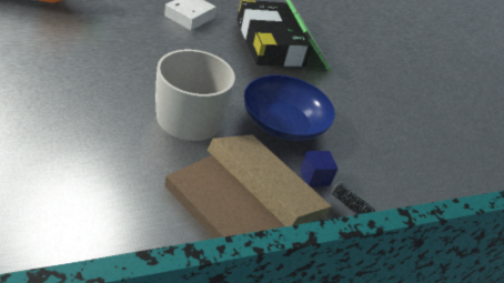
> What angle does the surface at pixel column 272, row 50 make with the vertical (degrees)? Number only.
2
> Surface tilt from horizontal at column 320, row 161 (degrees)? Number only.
0
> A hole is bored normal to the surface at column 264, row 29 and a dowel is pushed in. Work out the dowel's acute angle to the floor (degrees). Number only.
90
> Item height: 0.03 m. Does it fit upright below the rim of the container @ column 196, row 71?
yep
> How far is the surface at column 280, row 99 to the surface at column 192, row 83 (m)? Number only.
0.13
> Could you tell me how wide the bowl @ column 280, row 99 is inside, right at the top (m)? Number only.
0.12
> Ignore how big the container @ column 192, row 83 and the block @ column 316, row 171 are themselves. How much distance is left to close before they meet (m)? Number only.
0.11
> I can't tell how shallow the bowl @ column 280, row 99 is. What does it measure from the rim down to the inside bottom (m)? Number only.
0.03
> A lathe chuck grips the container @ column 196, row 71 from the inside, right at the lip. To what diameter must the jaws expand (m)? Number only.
0.09
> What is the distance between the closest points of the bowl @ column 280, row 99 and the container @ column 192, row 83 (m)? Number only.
0.02
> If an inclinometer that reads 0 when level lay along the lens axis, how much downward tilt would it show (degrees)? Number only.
41
